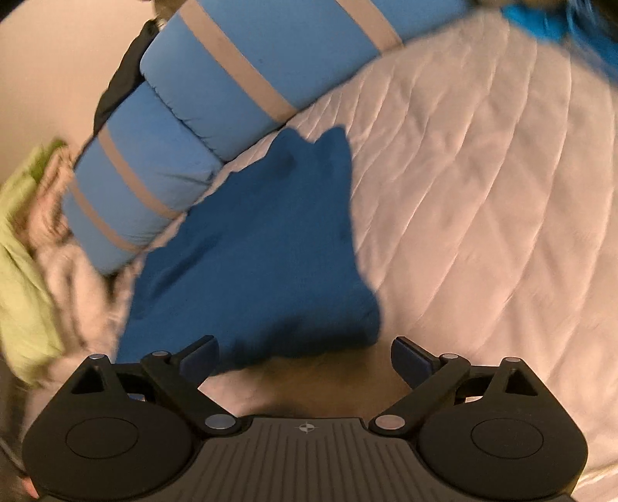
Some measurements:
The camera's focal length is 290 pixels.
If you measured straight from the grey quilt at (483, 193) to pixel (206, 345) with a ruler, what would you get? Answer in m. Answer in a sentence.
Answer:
Pixel (206, 345) lies at a distance from the grey quilt at (483, 193) of about 0.192 m.
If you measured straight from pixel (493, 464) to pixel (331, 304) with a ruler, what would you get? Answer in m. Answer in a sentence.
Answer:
Pixel (331, 304) lies at a distance from pixel (493, 464) of about 0.171 m.
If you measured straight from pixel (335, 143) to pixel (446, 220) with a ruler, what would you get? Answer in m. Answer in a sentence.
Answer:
Pixel (446, 220) lies at a distance from pixel (335, 143) of about 0.173 m.
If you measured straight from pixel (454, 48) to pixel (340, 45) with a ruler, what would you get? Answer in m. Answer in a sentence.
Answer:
Pixel (340, 45) lies at a distance from pixel (454, 48) of about 0.172 m.
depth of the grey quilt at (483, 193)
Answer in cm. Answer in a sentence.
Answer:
The grey quilt at (483, 193) lies at roughly 16.9 cm from the camera.
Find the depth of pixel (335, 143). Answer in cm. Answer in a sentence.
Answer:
The z-distance from the camera to pixel (335, 143) is 29.9 cm.
